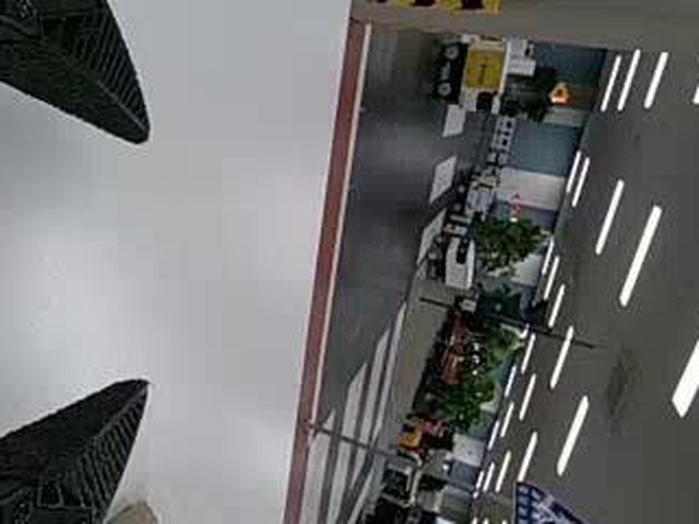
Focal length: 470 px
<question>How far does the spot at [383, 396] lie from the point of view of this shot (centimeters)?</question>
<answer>Maybe 682.8 cm.</answer>
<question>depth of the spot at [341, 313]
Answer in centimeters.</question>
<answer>Maybe 392.0 cm.</answer>
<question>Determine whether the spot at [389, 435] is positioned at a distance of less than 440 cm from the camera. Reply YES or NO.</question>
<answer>NO.</answer>
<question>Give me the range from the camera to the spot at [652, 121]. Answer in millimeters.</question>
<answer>Its depth is about 7016 mm.</answer>
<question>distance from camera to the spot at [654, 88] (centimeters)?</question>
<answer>Approximately 735.0 cm.</answer>
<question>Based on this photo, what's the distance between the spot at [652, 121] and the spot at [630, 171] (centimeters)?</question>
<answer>It comes to 83.7 cm.</answer>
